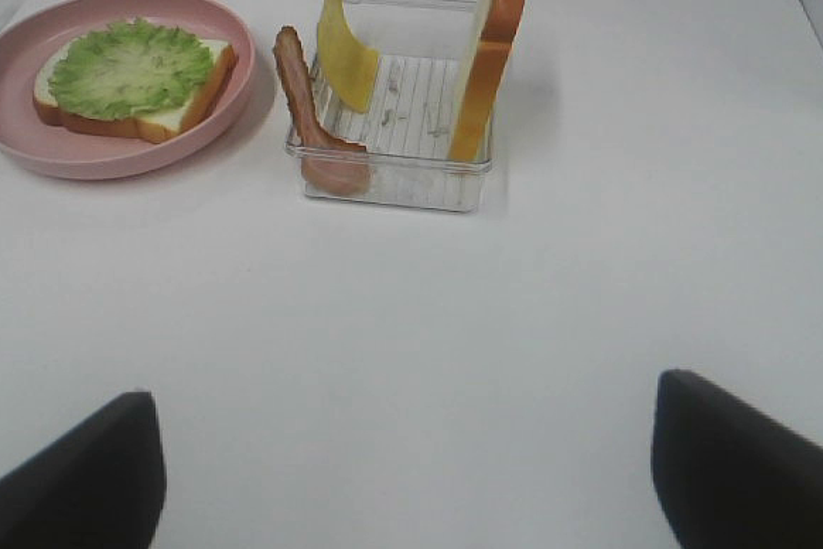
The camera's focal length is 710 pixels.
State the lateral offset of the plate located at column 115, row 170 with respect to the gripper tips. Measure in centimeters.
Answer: 18.1 cm left
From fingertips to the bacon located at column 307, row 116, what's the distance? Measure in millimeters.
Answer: 358 mm
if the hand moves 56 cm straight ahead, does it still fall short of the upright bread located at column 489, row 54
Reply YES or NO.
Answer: NO
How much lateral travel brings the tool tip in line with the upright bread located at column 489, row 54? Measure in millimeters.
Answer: 62 mm right
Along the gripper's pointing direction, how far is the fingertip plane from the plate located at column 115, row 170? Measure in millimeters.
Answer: 364 mm
